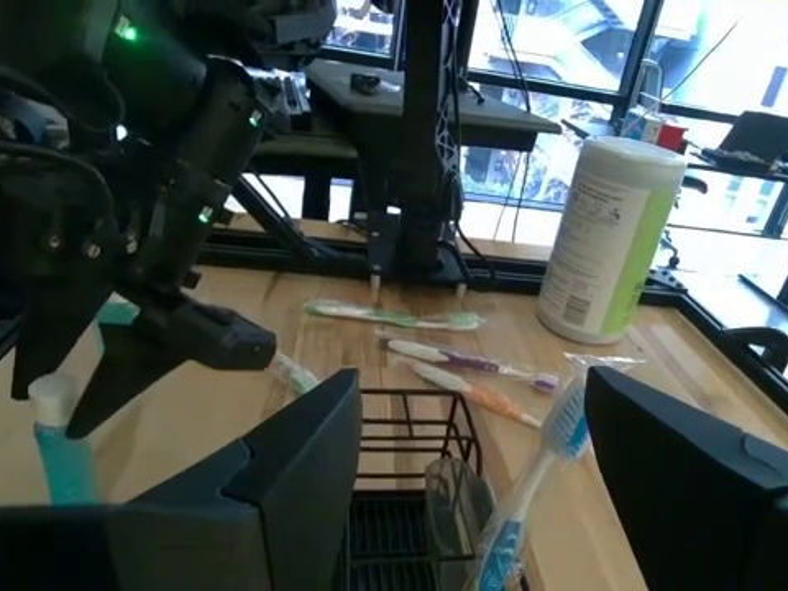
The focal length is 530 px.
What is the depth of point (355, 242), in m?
0.716
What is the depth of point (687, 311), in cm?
72.0
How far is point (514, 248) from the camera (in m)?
0.815
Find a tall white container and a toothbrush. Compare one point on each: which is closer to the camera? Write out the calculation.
Tall white container: pixel (627, 178), depth ≈ 52.4 cm
Toothbrush: pixel (511, 509), depth ≈ 21.5 cm
Comparison: 21.5 < 52.4
Answer: toothbrush
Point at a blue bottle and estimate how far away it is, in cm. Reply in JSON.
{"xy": [66, 453], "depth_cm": 29.8}
